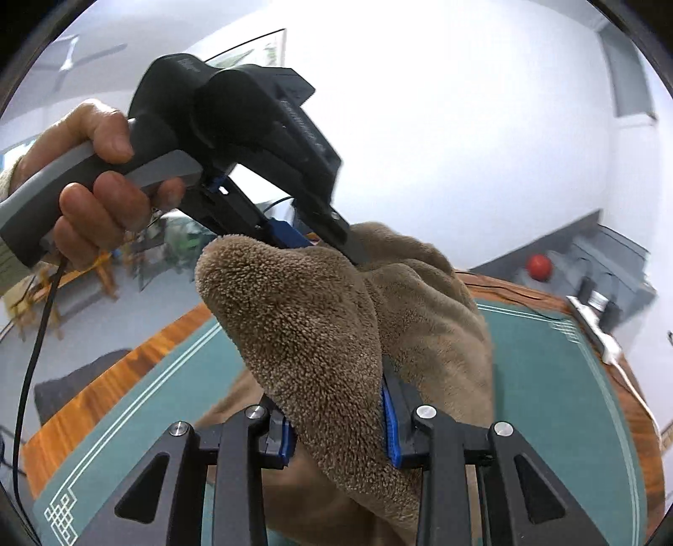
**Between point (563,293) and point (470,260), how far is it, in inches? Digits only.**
31.6

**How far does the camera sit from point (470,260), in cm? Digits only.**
184.8

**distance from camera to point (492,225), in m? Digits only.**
1.662

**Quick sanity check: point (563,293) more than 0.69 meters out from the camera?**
yes

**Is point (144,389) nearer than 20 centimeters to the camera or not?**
no

